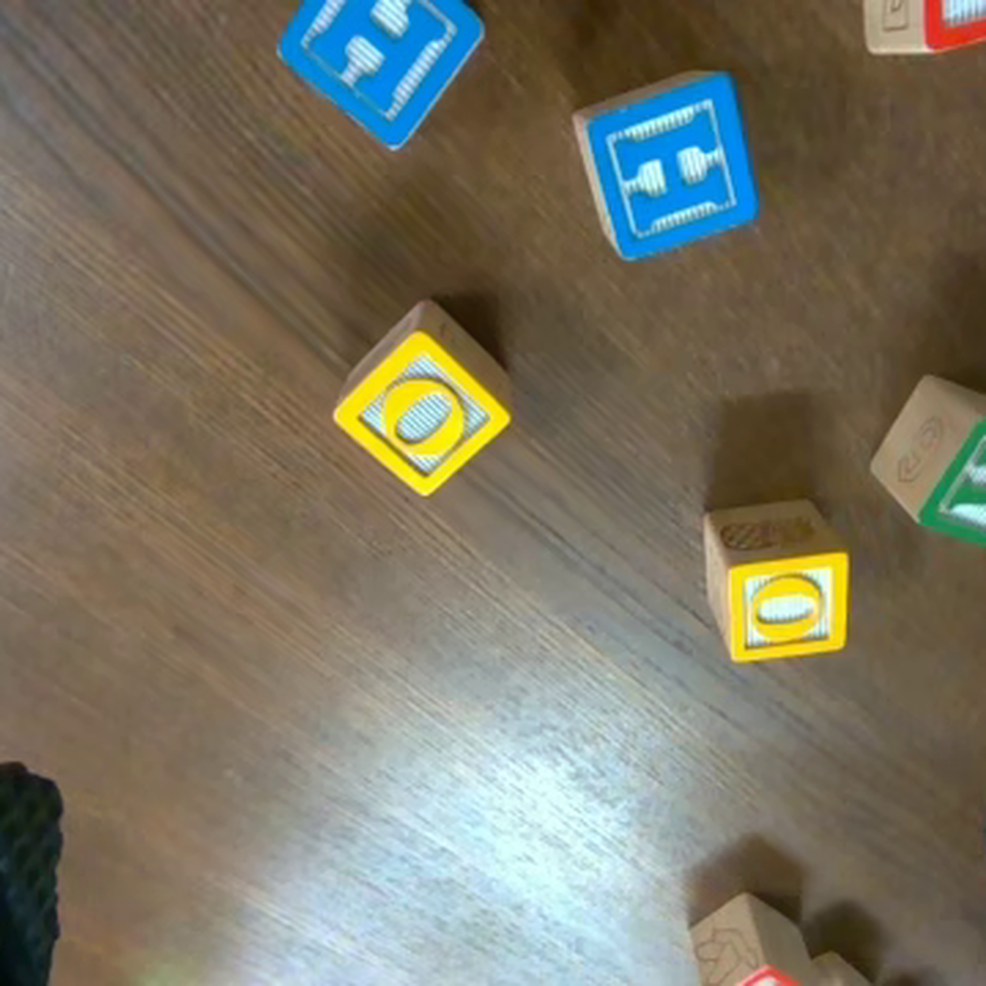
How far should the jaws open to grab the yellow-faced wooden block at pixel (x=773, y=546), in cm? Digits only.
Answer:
3
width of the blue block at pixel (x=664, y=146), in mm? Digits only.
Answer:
31
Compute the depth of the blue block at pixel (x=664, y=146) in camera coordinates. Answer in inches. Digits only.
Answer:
7
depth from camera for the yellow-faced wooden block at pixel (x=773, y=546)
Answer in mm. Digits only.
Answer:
229
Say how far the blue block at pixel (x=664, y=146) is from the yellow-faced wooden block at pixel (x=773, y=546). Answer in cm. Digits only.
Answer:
10
